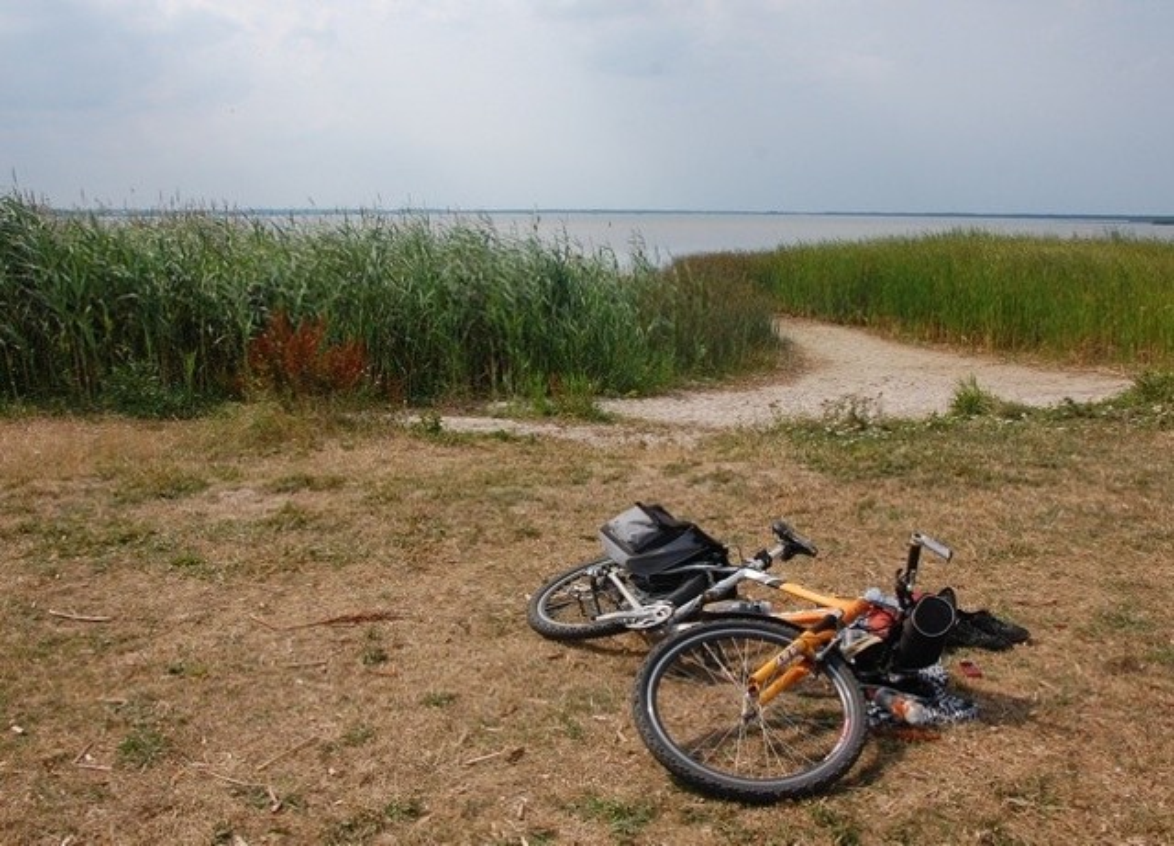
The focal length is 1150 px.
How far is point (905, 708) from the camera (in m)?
3.453
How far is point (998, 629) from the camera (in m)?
4.121
